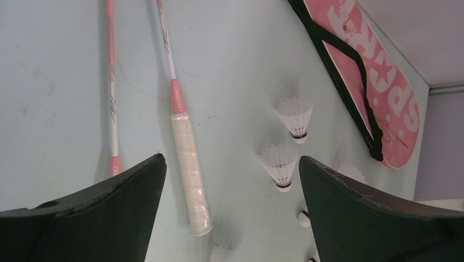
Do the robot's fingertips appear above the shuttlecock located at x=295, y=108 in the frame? no
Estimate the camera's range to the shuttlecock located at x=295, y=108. 38.9 cm
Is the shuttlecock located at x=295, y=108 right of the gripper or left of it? right
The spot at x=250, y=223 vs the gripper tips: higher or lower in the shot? lower
